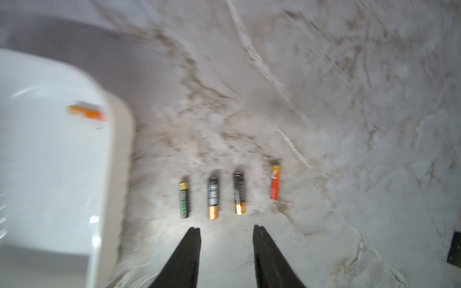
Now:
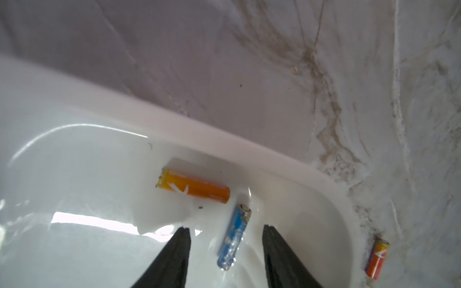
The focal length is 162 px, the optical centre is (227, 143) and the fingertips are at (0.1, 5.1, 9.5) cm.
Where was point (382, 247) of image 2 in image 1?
[273, 169]
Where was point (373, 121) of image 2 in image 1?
[231, 66]
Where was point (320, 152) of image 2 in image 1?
[186, 92]
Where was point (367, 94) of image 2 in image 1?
[217, 48]
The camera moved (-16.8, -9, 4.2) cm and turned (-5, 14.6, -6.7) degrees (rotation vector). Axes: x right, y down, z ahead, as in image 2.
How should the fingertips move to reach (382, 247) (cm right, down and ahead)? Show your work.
In image 1: (273, 169)
Lens distortion: small
With the camera's turn undone = (273, 169) rotated by (5, -14.6, 6.7) degrees = (228, 157)
Shift in x = 228 − 382 = -154 px
Pixels from centre = 228 − 227 = 1 px
Depth = (focal length × move right − pixels from centre × move ahead) ÷ shift = (162 × (-16.8) − 1 × 4.2) ÷ (-154) = (-2721.6 − 4.2) ÷ (-154) = -2725.8 ÷ (-154) = 17.7 cm
Right of the camera ≈ 17.0 cm
Down from the camera ≈ 10.7 cm
From the fingertips = (right, down, depth) − fingertips = (17.0, 10.7, 17.7) − (0.1, 5.1, 9.5) = (16.9, 5.6, 8.2) cm
Is that point where the fingertips would close? no
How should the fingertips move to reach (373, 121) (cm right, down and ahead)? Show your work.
In image 1: (231, 66)
Lens distortion: small
With the camera's turn undone = (231, 66) rotated by (5, -14.6, 6.7) degrees = (199, 45)
Shift in x = 199 − 373 = -174 px
Pixels from centre = 199 − 227 = -28 px
Depth = (focal length × move right − pixels from centre × move ahead) ÷ shift = (162 × (-16.8) − (-28) × 4.2) ÷ (-174) = (-2721.6 − (-117.6)) ÷ (-174) = -2604 ÷ (-174) = 15.0 cm
Right of the camera ≈ 13.6 cm
Down from the camera ≈ -1.8 cm
From the fingertips = (right, down, depth) − fingertips = (13.6, -1.8, 15.0) − (0.1, 5.1, 9.5) = (13.5, -6.9, 5.5) cm
Is that point where the fingertips would close? no
